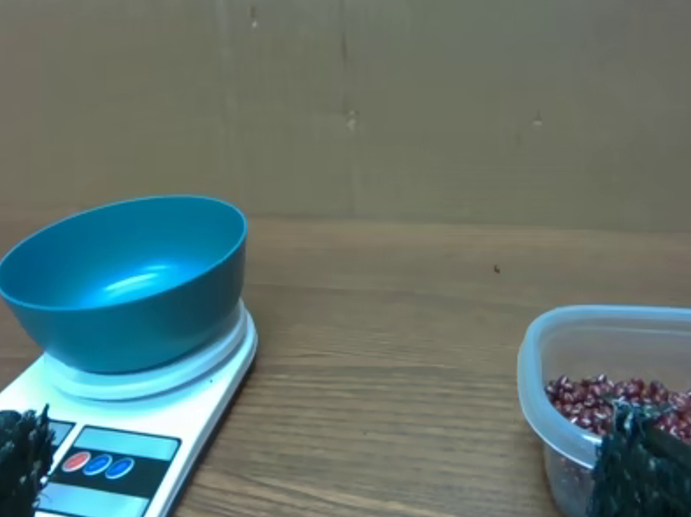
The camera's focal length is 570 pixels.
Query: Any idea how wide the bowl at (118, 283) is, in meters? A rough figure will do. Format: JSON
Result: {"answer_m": 0.14}
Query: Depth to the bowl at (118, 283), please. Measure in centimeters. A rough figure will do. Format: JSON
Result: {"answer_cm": 45}
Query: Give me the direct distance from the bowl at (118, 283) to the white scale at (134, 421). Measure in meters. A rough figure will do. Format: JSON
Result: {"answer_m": 0.14}
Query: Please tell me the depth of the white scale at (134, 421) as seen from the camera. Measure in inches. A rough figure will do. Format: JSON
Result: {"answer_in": 14}
